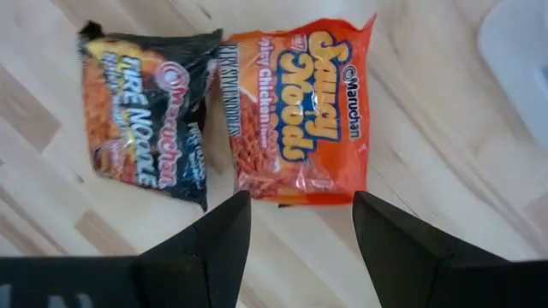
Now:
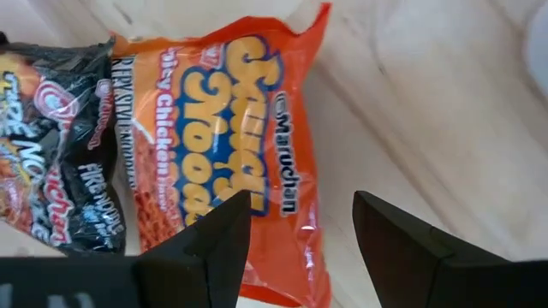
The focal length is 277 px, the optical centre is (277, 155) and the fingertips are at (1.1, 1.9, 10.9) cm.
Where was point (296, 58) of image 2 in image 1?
[359, 45]
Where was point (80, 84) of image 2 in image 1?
[197, 63]
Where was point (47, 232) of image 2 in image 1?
[154, 178]
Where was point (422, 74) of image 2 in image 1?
[421, 56]
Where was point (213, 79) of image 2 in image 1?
[301, 58]
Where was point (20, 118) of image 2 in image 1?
[140, 90]
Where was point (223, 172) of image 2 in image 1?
[310, 117]
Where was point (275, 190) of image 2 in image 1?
[345, 125]
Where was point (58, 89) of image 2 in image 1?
[178, 67]
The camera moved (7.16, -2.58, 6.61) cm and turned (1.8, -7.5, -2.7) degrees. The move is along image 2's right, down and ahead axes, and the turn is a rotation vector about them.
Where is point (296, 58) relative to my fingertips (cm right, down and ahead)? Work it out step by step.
Same point in image 1: (359, 45)
Lens distortion: small
Without the rotation = (359, 45) rotated by (-1.8, 7.5, 2.7) degrees = (404, 55)
Parallax in x = 404 − 296 = 108 px
Pixels from centre = 404 − 277 = 127 px
Depth = (focal length × move right − pixels from centre × move ahead) / parallax = (277 × 7.16 − 127 × 6.61) / 108 = (1983.32 − 839.47) / 108 = 1143.85 / 108 = 10.6 cm
Right of the camera = (x − centre x) × depth / focal length = (296 − 277) × 10.6 / 277 = 0.7 cm
Down from the camera = (y − centre y) × depth / focal length = (58 − 155) × 10.6 / 277 = -3.7 cm
Offset = (right, down, depth) − fingertips = (0.7, -3.7, 10.6) − (1.1, 1.9, 10.9) = (-0.4, -5.6, -0.3) cm
Between the fingers? no
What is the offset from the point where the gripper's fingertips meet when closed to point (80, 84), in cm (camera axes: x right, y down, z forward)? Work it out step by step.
Same point in image 1: (197, 63)
Lens distortion: small
Without the rotation = (197, 63) rotated by (-1.8, 7.5, 2.7) degrees = (240, 72)
Parallax in x = 240 − 80 = 160 px
Pixels from centre = 240 − 277 = -37 px
Depth = (focal length × move right − pixels from centre × move ahead) / parallax = (277 × 7.16 − (-37) × 6.61) / 160 = (1983.32 − (-244.57)) / 160 = 2227.89 / 160 = 13.9 cm
Right of the camera = (x − centre x) × depth / focal length = (80 − 277) × 13.9 / 277 = -9.9 cm
Down from the camera = (y − centre y) × depth / focal length = (84 − 155) × 13.9 / 277 = -3.6 cm
Offset = (right, down, depth) − fingertips = (-9.9, -3.6, 13.9) − (1.1, 1.9, 10.9) = (-11.0, -5.5, 3.0) cm
Between the fingers? no
